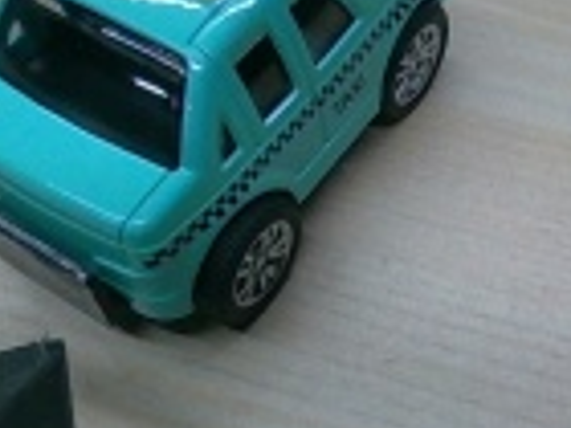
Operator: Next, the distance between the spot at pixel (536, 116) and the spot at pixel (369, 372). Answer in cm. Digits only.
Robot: 4.6
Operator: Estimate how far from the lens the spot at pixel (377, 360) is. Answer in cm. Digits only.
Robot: 10.7
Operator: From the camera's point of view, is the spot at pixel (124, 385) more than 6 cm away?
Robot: yes
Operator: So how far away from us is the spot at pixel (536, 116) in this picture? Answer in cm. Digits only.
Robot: 12.5
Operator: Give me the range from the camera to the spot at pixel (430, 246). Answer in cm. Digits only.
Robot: 11.5
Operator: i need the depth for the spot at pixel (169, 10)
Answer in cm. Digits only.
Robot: 9.5
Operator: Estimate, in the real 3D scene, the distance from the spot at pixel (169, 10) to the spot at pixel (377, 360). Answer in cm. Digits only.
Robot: 4.6
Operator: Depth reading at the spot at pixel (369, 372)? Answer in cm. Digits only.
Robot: 10.6
